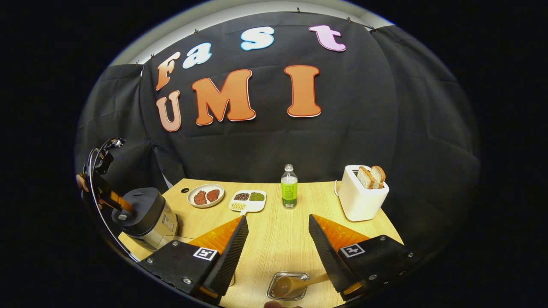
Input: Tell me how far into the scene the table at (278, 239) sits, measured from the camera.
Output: 368 mm.
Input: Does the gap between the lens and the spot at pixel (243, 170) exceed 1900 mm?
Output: No.
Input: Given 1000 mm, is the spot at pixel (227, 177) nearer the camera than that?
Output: Yes.
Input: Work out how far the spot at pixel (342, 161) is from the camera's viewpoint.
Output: 687 mm.
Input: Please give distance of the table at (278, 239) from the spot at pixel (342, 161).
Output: 555 mm.
